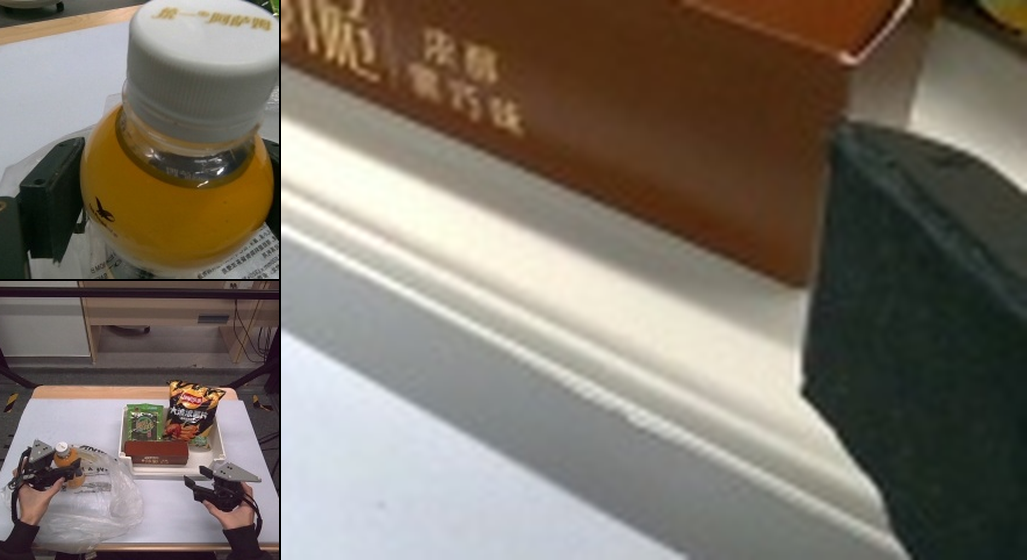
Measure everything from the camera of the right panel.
> Need depth of the surface at x=682, y=13 from the camera. Measure in mm.
183 mm
> What's the distance between the surface at x=839, y=228 and the surface at x=405, y=66 in mm?
136 mm
> Measure the straight-line distance from the surface at x=393, y=153 to the surface at x=821, y=100. Measure in mm.
87 mm
> Distance of the surface at x=839, y=228 from the lens in mm?
106 mm
> How far back from the lens is the surface at x=405, y=66 in mm?
223 mm
> Compute the norm of the vector from the surface at x=920, y=13 to the surface at x=422, y=95. Measure in mm.
87 mm
